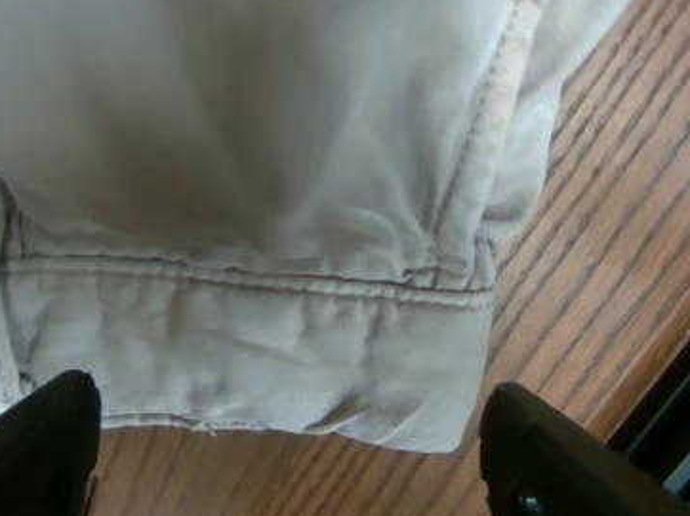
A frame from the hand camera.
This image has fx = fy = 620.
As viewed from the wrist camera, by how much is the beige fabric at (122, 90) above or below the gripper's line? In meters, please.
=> 0.035 up
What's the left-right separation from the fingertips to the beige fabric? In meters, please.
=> 0.034 to the left
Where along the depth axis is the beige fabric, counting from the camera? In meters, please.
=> 0.123
